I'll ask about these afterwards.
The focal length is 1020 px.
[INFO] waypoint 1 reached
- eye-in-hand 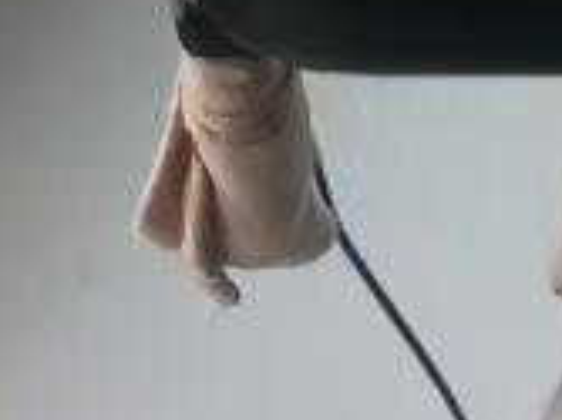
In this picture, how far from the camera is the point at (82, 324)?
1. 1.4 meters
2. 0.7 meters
1
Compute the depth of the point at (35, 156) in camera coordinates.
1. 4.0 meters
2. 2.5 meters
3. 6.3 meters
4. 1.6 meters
4
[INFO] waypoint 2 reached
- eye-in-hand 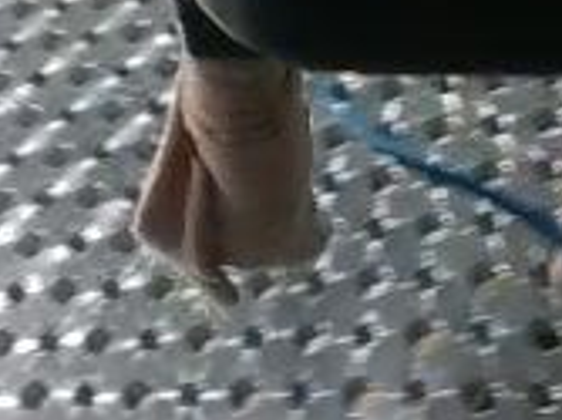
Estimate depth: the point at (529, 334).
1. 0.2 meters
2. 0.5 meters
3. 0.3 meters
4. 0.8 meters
1
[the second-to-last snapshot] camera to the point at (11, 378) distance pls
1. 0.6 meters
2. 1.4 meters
2
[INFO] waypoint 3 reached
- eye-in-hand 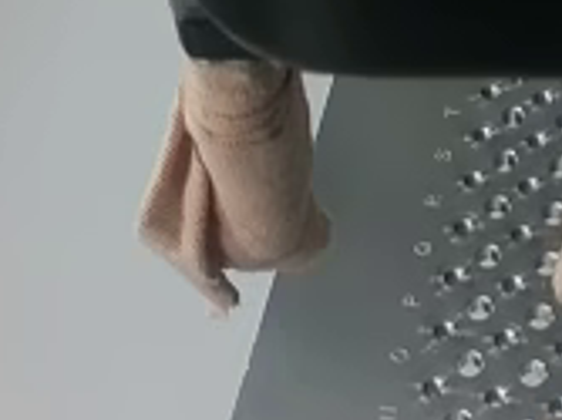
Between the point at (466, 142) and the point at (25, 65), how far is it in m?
0.2 meters
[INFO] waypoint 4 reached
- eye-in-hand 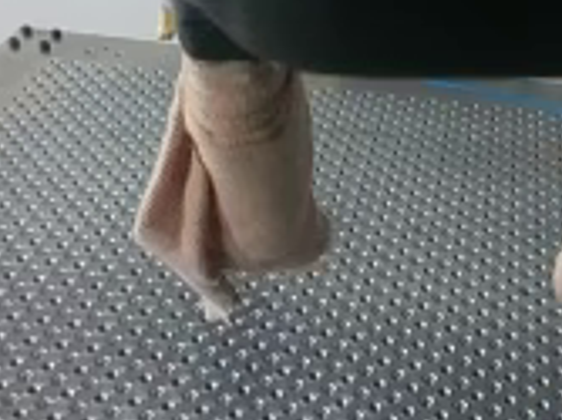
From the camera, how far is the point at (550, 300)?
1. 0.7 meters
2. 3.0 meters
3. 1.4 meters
1
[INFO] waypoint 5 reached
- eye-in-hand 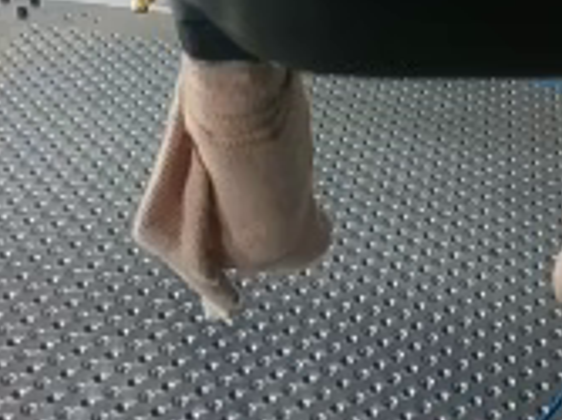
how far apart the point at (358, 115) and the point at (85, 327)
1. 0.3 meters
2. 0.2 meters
1
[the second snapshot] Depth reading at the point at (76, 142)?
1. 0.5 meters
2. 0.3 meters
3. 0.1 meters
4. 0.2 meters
2
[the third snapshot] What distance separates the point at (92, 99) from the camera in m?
0.4 meters
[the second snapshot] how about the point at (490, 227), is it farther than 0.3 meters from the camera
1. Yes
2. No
2
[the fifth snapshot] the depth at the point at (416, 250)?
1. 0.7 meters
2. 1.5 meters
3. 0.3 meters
1
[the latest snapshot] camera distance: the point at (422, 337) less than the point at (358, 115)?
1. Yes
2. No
1
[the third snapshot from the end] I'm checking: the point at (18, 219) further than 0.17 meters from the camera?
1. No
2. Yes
2
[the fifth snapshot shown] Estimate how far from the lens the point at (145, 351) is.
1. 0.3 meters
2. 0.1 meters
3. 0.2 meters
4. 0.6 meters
4
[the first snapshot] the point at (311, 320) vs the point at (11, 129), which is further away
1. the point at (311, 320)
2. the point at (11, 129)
2
